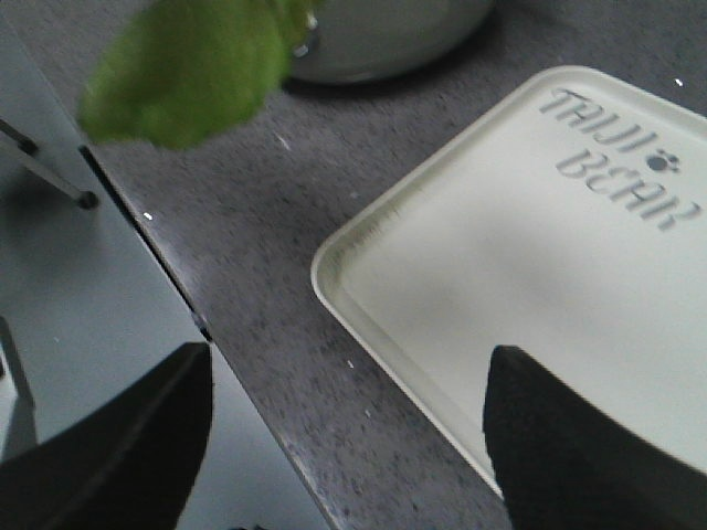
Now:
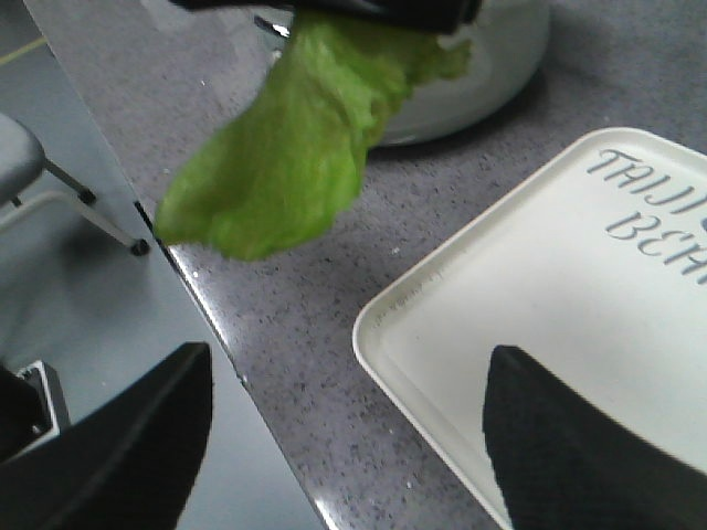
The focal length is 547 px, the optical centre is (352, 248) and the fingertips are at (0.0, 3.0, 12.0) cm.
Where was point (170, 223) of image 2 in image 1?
[97, 115]
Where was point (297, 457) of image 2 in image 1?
[259, 392]
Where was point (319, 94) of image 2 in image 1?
out of view
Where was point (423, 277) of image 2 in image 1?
[380, 215]
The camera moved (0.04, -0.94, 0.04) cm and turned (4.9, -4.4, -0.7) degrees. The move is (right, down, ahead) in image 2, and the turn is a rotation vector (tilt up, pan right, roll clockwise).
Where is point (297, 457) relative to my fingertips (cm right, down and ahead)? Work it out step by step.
In image 1: (259, 392)
Lens distortion: small
Corrected for the turn = (259, 392) rotated by (-4.9, 4.4, 0.7) degrees = (298, 441)
Parallax in y = 441 - 457 = -16 px
Pixels from centre = 441 - 248 = 193 px
Depth = (focal length * move down - pixels from centre * move ahead) / parallax = (547 * (-0.94) - 193 * 0.04) / (-16) = (-514.18 - 7.72) / (-16) = -521.9 / (-16) = 32.6 cm
Right of the camera = (x - centre x) * depth / focal length = (297 - 352) * 32.6 / 547 = -3.3 cm
Down from the camera = (y - centre y) * depth / focal length = (457 - 248) * 32.6 / 547 = 12.5 cm
From the fingertips = (right, down, depth) - fingertips = (-3.3, 12.5, 32.6) - (0.0, 3.0, 12.0) = (-3.3, 9.5, 20.6) cm
Would closing now pinch that exact spot? no
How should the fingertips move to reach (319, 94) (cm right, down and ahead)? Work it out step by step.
In image 1: out of view, so can't triangulate
Depth by eye ≈ 15.5 cm
Right of the camera = (x - centre x) * depth / focal length = (319 - 352) * 15.5 / 547 = -0.9 cm
Down from the camera = (y - centre y) * depth / focal length = (94 - 248) * 15.5 / 547 = -4.4 cm
From the fingertips = (right, down, depth) - fingertips = (-0.9, -4.4, 15.5) - (0.0, 3.0, 12.0) = (-0.9, -7.4, 3.5) cm
Would closing now pinch that exact spot? no
